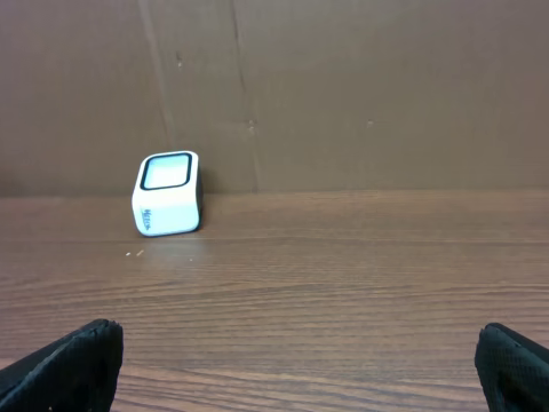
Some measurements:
Q: Need to know how much deeper the surface at (106, 208) is than the surface at (214, 318). Answer in m.
A: 0.284 m
Q: Is the separation between the surface at (262, 212) and the camera under 0.96 m?
A: yes
Q: Is the surface at (350, 58) at a shallower depth than the surface at (132, 326)?
A: no
Q: What's the as-the-crow-flies distance from the surface at (254, 200) to the surface at (232, 185), in m?
A: 0.064 m
Q: How far back from the lens is the surface at (232, 185), in m?
A: 0.666 m
Q: Find the distance between the surface at (254, 200) and the camera. Answer in m.
A: 0.625 m
Q: Measure the straight-line distance from the surface at (132, 326) to the surface at (214, 318). Answer in m.
A: 0.083 m
